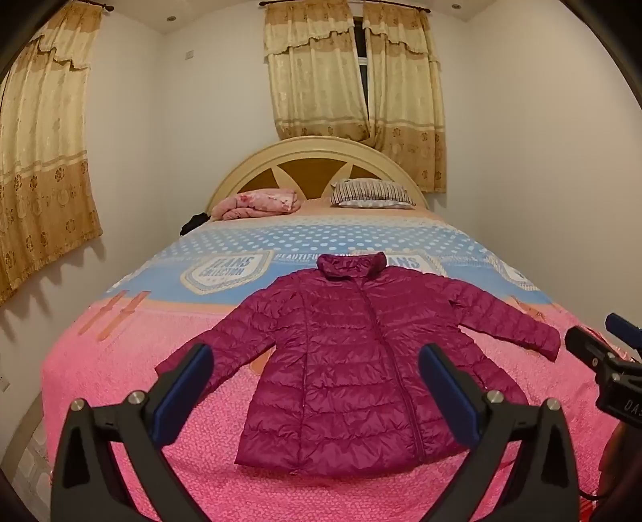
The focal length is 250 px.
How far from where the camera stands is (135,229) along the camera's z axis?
1.483 meters

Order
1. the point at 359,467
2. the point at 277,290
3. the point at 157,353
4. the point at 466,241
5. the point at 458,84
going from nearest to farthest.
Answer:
1. the point at 359,467
2. the point at 157,353
3. the point at 277,290
4. the point at 466,241
5. the point at 458,84

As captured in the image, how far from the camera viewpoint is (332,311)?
49.8 centimetres

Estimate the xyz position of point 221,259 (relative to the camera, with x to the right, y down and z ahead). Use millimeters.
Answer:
(-339, -52, 851)

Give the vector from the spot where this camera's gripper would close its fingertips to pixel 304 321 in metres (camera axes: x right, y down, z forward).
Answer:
(-0.019, 0.054, 0.330)

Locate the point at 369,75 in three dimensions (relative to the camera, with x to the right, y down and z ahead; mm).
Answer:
(419, -1522, 1406)

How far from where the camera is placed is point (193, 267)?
79.9cm

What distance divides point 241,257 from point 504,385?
33.23 inches

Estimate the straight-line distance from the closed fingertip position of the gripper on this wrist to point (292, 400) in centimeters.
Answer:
23.9

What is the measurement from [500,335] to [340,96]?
1.861 meters

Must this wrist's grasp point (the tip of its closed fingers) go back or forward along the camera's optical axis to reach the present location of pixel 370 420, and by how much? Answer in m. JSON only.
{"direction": "forward", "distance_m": 0.148}

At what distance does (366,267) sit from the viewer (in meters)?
0.700

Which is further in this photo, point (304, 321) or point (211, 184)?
point (211, 184)

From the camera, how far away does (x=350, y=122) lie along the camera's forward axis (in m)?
1.603

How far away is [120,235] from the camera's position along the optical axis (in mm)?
1332

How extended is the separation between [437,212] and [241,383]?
6.468ft

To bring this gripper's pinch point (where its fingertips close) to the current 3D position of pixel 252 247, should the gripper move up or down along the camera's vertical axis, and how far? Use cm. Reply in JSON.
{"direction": "up", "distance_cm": 13.9}

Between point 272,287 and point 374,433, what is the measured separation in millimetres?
415

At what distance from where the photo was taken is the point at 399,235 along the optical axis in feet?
3.339

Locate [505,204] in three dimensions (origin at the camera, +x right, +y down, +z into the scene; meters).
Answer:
(1.427, -0.519, 1.388)

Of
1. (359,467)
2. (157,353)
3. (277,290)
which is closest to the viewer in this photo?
(359,467)

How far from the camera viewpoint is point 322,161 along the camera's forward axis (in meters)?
1.689

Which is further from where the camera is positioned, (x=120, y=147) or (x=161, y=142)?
(x=161, y=142)

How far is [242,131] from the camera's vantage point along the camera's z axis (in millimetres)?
1659

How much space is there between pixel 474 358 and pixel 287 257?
25.26 inches

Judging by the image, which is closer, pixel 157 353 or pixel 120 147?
pixel 157 353

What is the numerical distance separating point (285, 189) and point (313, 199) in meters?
0.254
